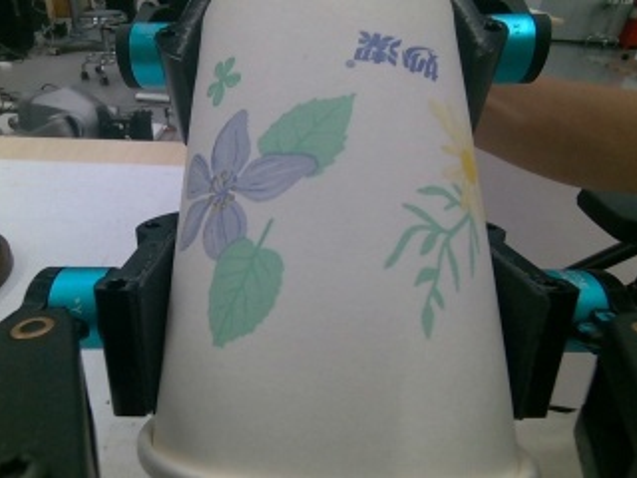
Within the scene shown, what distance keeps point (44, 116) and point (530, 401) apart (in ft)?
6.279

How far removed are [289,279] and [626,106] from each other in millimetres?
356

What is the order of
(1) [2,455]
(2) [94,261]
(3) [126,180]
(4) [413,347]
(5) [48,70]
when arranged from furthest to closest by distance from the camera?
(5) [48,70] > (3) [126,180] > (2) [94,261] > (4) [413,347] > (1) [2,455]

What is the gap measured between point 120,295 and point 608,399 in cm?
7.7

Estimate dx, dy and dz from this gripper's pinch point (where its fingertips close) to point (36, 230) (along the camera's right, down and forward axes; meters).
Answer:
(-0.237, -0.014, 0.228)

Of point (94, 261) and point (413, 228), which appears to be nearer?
point (413, 228)

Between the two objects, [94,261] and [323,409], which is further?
[94,261]

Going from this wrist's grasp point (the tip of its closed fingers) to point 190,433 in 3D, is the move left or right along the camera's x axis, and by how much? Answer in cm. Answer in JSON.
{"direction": "left", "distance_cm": 1.9}

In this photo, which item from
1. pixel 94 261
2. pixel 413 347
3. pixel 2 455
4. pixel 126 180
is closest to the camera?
pixel 2 455

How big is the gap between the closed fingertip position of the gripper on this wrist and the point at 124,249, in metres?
0.271

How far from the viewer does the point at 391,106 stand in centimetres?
7.2

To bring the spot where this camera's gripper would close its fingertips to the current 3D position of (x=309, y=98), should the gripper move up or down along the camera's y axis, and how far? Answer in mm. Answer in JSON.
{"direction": "up", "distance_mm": 29}

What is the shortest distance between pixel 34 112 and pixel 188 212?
1.911 m

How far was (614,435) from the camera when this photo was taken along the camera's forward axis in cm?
6.6

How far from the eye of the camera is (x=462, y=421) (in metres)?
0.065

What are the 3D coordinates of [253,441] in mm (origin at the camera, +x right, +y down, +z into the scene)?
(-9, 29, 61)

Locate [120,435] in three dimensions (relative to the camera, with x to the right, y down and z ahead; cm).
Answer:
(-10.0, 9.9, 20.8)

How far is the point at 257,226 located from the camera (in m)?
0.068

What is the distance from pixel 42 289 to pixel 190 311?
3.1 cm

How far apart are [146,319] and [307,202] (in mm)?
34

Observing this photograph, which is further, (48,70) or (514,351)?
(48,70)

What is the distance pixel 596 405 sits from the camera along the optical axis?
0.072m

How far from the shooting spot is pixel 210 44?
0.272 feet

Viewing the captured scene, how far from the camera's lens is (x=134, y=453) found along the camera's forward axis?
0.663 ft

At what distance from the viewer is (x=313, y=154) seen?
69 mm

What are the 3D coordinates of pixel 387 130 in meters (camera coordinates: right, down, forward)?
(0.011, -0.018, 0.071)

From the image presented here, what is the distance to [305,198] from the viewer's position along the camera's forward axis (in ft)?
0.222
